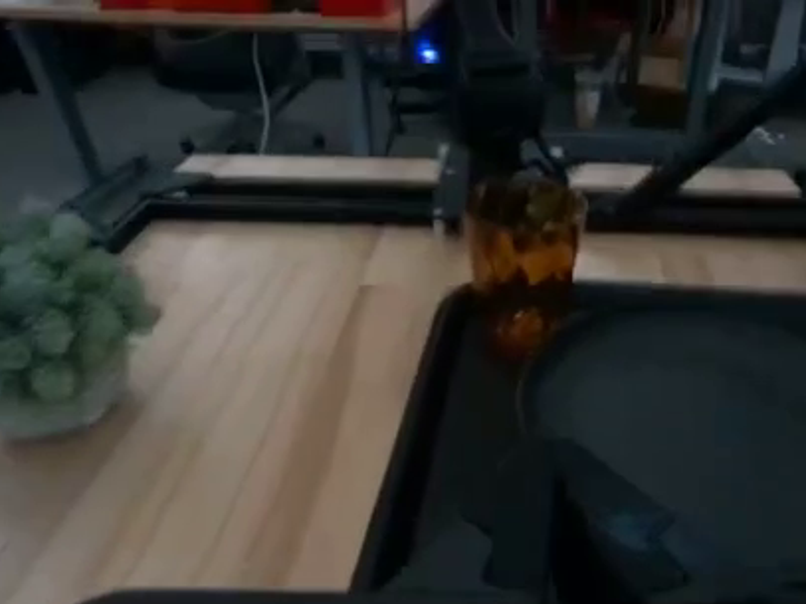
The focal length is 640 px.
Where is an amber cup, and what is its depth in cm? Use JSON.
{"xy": [525, 210], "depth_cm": 45.8}
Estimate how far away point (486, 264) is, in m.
0.469
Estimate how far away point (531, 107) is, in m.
0.586
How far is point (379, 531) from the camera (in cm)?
35.5
